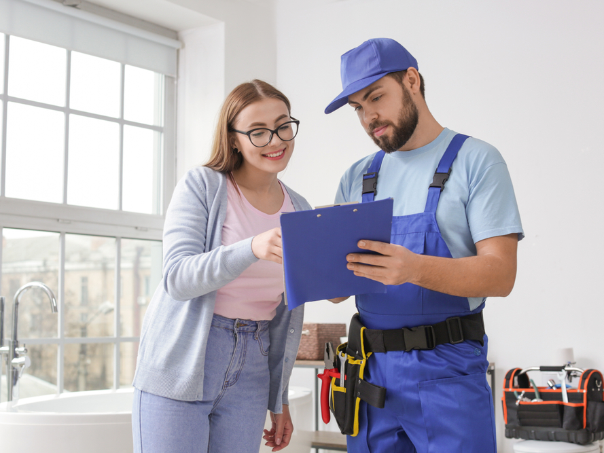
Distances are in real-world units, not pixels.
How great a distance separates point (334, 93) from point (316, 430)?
6.53 feet

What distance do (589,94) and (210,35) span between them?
213 centimetres

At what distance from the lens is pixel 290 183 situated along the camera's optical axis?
12.9ft

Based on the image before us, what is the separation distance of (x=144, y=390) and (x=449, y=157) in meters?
0.82

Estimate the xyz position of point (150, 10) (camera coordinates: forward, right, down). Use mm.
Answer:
(3539, -869, -1239)

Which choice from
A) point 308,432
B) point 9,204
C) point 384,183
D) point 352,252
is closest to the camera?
point 352,252

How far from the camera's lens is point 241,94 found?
148cm

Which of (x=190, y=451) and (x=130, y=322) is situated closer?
(x=190, y=451)

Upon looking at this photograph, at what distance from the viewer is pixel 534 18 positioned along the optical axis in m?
3.23

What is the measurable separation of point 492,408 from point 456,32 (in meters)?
2.63

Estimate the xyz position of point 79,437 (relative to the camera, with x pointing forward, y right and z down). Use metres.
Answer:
(2.04, -0.74, 0.70)

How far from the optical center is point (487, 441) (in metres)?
1.27

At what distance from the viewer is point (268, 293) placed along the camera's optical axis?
4.64ft

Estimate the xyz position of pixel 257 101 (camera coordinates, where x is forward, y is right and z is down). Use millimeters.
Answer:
(1470, -105, -297)

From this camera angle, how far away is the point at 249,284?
1.38 m

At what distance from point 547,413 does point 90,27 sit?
2.99 metres

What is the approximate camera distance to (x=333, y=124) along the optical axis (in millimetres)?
3794

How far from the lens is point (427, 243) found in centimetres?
132

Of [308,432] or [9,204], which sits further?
[9,204]

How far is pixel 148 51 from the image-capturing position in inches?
144

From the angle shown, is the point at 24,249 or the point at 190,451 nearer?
the point at 190,451

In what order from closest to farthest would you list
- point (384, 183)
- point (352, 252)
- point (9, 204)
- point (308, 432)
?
1. point (352, 252)
2. point (384, 183)
3. point (308, 432)
4. point (9, 204)

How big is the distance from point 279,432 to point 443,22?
2.68 metres
